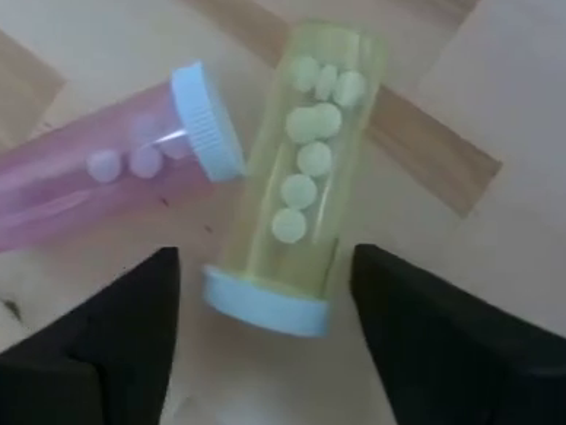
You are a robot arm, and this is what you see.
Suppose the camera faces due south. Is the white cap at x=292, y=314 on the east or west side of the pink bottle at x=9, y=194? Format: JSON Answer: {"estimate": "west"}
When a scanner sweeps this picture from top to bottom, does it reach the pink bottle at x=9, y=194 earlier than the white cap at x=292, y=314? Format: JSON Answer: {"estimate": "yes"}
